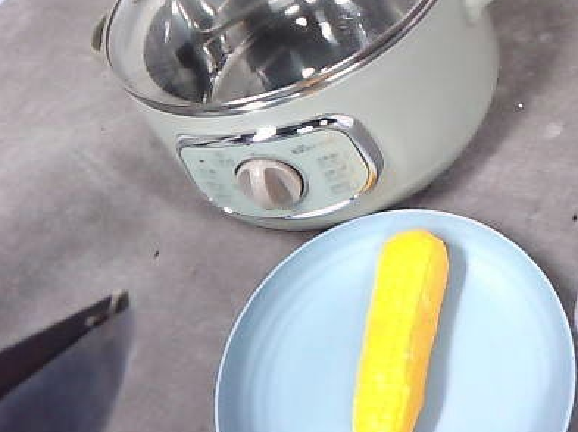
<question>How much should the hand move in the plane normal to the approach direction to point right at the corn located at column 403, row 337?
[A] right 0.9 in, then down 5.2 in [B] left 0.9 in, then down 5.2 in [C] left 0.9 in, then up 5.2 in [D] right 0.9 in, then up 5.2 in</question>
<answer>[A] right 0.9 in, then down 5.2 in</answer>
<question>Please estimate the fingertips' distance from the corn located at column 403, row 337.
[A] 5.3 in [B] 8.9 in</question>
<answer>[B] 8.9 in</answer>
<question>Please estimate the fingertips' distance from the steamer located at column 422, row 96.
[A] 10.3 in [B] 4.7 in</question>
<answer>[A] 10.3 in</answer>
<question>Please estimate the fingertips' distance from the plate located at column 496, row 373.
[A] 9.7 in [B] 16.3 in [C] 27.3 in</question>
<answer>[A] 9.7 in</answer>
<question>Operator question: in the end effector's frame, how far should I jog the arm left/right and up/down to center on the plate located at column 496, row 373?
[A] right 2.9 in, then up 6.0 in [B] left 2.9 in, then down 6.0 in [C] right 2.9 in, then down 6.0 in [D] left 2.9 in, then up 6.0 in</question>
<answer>[C] right 2.9 in, then down 6.0 in</answer>
